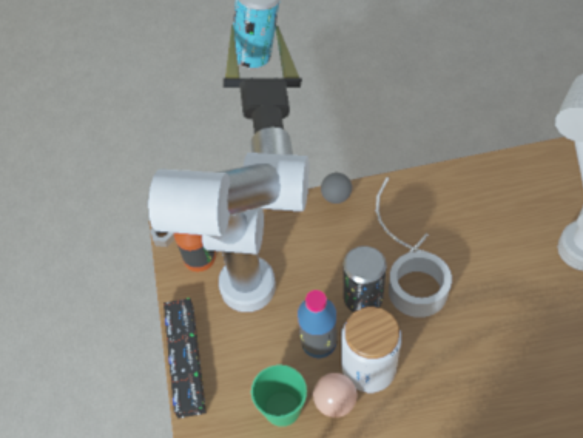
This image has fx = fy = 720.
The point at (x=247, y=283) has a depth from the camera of 118 cm.
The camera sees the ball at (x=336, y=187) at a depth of 130 cm.
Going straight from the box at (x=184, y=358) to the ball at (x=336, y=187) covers 41 cm.
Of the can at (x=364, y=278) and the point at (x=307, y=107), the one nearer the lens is the can at (x=364, y=278).
